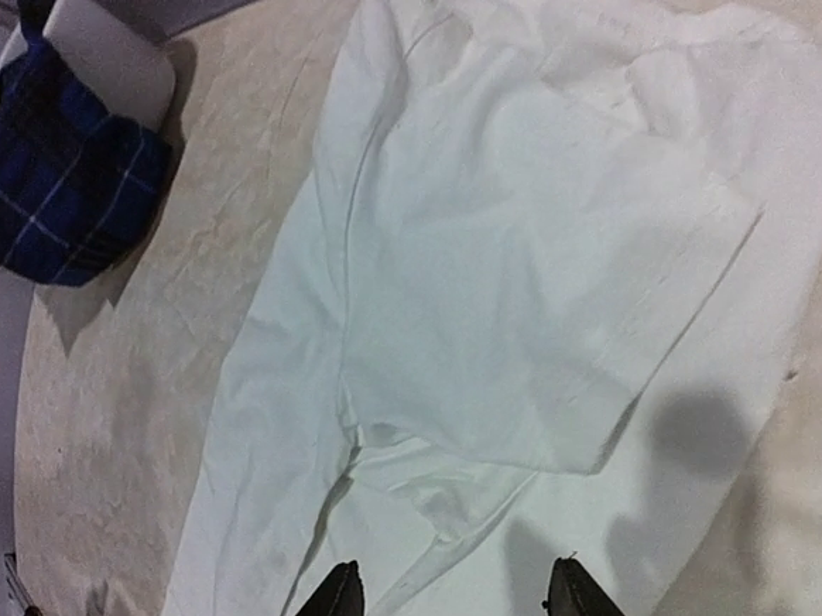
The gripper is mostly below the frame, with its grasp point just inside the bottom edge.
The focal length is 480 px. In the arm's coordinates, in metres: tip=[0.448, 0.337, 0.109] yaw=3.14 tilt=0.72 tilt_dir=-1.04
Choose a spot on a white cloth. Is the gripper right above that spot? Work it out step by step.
White cloth: at (552, 239)
Spot straight below the gripper: (554, 507)
Error right in the picture ≈ 0.005 m
Error up in the picture ≈ 0.108 m
Picture right, in the arm's axes = (cos(yaw), sin(yaw)) = (cos(3.14), sin(3.14)) = (-1.000, 0.002)
Picture up, in the arm's axes = (-sin(yaw), cos(yaw)) = (-0.002, -1.000)
Move = error right × picture right + error up × picture up = 0.005 × (-1.000, 0.002) + 0.108 × (-0.002, -1.000) = (-0.005, -0.108) m
Goal = tip + move = (0.448, 0.337) + (-0.005, -0.108) = (0.443, 0.229) m
Length of the move = √((-0.005)² + (-0.108)²) = 0.108 m
Lined up (within 0.02 m)? 0.108 ≥ 0.02, so no
